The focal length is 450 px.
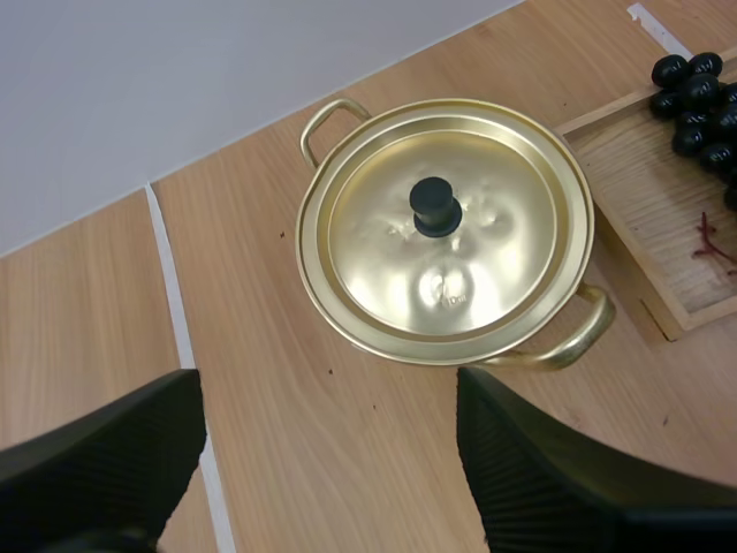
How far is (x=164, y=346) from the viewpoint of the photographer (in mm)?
358

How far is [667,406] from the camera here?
0.862 feet

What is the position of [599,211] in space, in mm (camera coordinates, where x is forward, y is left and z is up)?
(292, -147, 38)

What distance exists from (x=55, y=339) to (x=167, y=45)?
0.26 meters

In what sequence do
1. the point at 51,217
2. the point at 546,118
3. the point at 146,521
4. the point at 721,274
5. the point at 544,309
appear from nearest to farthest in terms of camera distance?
the point at 146,521 → the point at 544,309 → the point at 721,274 → the point at 546,118 → the point at 51,217

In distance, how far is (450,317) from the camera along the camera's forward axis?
24.2 centimetres

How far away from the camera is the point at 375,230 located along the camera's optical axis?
26.7 cm

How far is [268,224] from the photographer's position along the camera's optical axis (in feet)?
1.24

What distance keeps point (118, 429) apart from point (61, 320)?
0.39 metres

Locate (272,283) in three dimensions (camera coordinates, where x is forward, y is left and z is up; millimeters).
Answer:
(355, 80, -11)

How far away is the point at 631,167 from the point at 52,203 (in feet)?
1.57

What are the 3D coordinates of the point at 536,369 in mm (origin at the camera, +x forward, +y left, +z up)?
(212, -77, -47)

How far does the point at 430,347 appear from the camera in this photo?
236 millimetres

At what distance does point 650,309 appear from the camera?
281mm

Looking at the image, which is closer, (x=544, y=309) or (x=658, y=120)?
(x=544, y=309)

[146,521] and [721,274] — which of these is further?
[721,274]

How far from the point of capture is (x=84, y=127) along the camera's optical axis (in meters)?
0.35

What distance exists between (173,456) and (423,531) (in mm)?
219

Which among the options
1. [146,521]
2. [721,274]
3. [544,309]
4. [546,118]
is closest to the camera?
[146,521]

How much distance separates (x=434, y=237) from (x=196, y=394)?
0.17m

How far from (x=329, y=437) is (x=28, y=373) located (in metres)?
0.28

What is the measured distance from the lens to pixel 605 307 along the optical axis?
0.20 metres

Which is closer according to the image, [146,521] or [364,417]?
[146,521]
